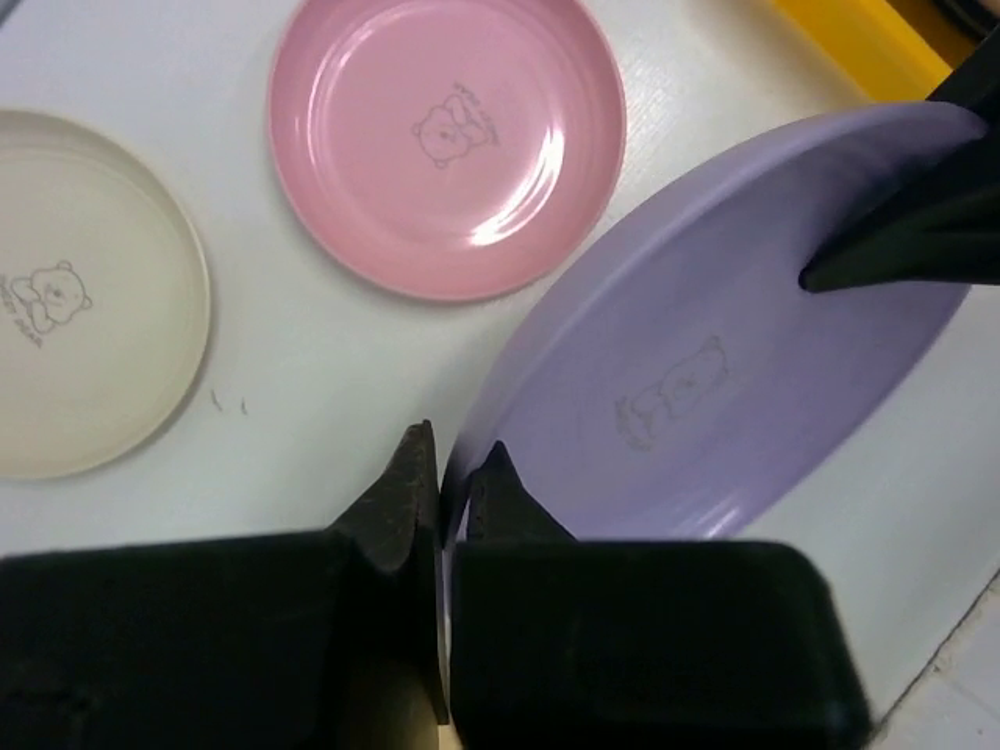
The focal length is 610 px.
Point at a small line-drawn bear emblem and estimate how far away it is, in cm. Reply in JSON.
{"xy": [53, 296], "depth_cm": 34.6}
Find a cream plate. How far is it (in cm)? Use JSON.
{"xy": [105, 308], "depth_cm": 34.9}
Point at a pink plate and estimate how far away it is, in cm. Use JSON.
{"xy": [449, 132], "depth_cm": 36.0}
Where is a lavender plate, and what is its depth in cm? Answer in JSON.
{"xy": [675, 383], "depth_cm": 20.0}
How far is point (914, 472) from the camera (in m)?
0.402
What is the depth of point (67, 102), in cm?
34.4
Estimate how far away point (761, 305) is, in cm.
19.4
